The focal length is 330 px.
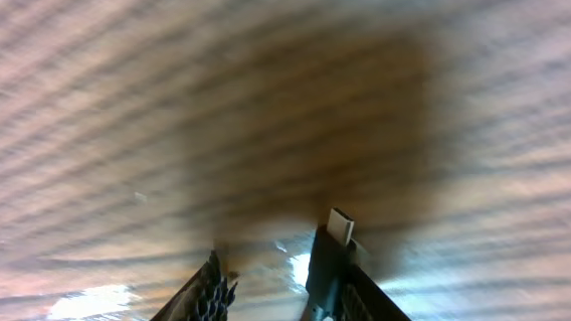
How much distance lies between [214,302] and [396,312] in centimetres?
3.9

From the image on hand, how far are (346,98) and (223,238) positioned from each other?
0.179 feet

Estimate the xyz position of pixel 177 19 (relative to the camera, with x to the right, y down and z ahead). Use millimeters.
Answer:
(-26, -34, 80)

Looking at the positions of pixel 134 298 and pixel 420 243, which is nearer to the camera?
pixel 420 243

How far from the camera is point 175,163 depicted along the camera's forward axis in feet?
0.304

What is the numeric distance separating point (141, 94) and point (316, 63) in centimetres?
4.7

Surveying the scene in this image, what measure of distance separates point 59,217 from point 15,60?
0.048 metres

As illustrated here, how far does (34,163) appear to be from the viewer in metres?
0.100

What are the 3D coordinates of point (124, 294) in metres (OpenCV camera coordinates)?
(-0.055, 0.046, 0.112)

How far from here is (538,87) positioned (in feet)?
0.238

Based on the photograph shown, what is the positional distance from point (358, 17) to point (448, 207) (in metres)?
0.053

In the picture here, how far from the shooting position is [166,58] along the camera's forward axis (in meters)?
0.083

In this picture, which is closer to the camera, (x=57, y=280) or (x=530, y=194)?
(x=530, y=194)

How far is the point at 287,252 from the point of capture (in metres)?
0.096

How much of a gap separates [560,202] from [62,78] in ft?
0.441

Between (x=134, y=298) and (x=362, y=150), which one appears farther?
(x=134, y=298)

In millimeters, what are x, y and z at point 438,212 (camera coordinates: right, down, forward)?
(41, 14, 85)

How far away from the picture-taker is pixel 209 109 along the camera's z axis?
0.086 m

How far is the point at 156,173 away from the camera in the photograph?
9.5 centimetres

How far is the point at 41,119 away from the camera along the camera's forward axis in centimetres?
9.5

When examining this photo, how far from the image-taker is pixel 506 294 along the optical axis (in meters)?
0.090
